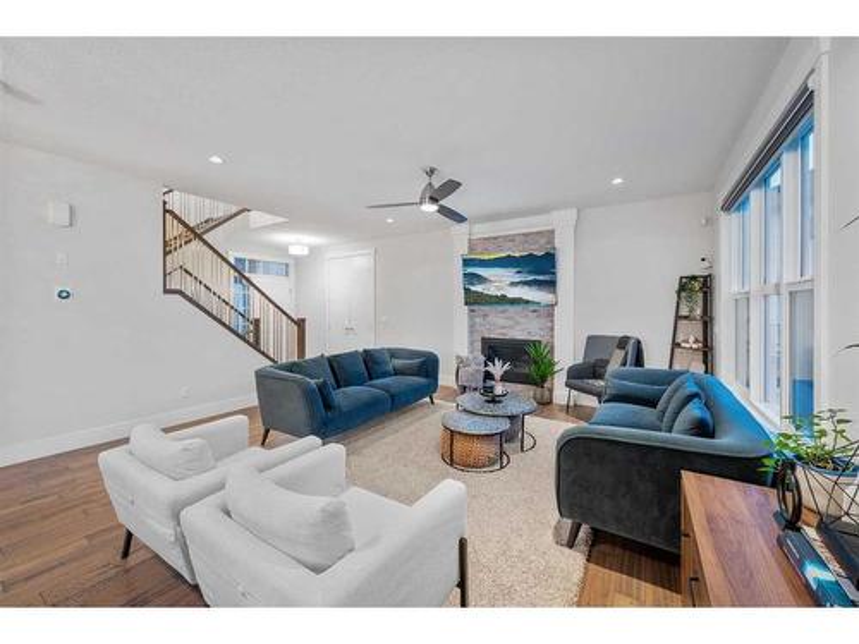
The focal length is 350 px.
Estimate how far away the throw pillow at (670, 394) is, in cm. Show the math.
Opposite edges: (691, 373), (656, 412)
True size ≈ 37.4 cm
Size in pixels = √((691 − 656)² + (412 − 373)²) = 52 px
Depth = focal length × true size / size in pixels = 350 × 37.4 / 52 = 251.7 cm
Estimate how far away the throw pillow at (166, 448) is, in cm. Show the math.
Opposite edges: (128, 442), (214, 466)
True size ≈ 39.6 cm
Size in pixels = √((214 − 128)² + (466 − 442)²) = 89 px
Depth = focal length × true size / size in pixels = 350 × 39.6 / 89 = 155.7 cm
